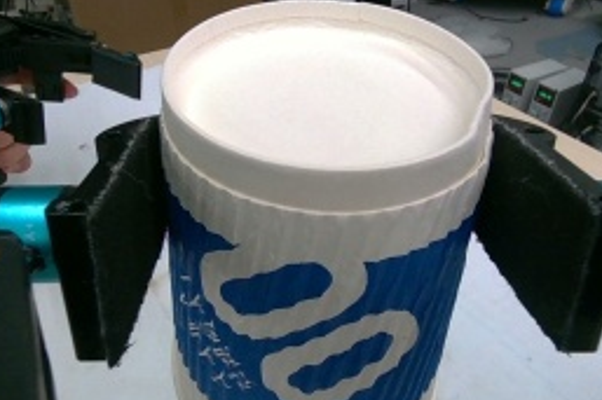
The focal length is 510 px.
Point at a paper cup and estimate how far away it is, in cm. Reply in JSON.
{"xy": [324, 104], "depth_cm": 8.8}
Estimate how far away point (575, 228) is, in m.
0.076
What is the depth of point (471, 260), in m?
0.354
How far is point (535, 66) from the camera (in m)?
1.768
